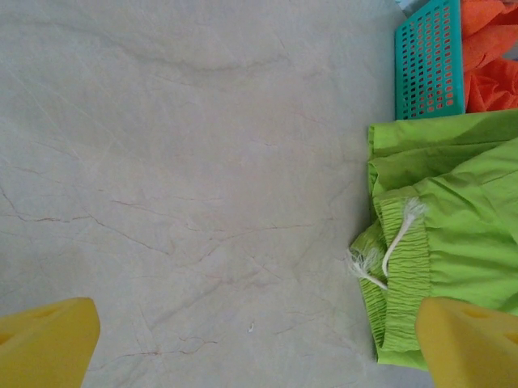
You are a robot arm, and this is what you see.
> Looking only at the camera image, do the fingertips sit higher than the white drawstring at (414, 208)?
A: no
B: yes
A
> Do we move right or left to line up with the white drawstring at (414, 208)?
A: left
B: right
B
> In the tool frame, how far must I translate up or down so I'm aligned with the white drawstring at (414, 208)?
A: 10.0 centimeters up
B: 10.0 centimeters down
B
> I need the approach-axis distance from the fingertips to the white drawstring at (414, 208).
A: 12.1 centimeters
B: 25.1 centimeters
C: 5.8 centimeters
B
